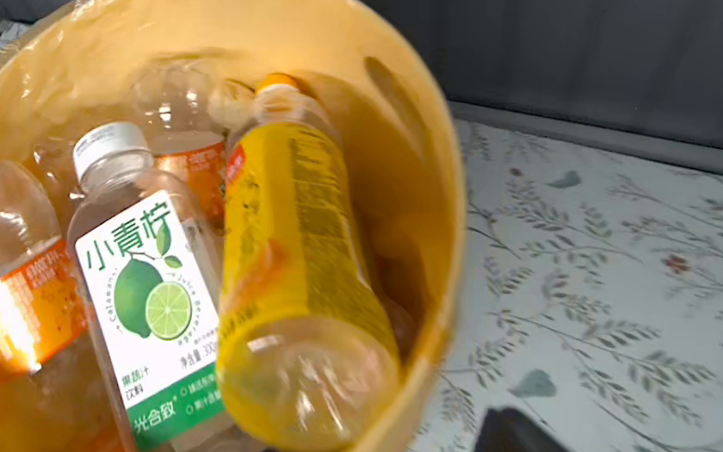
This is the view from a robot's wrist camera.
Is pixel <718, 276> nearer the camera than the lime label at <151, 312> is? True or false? false
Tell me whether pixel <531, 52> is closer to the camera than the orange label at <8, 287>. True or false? false
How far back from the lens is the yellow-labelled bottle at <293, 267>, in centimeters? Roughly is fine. 21 centimeters
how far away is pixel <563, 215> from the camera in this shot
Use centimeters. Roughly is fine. 56 centimeters
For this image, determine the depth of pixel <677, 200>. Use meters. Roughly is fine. 0.56 meters
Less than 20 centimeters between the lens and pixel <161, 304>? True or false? false
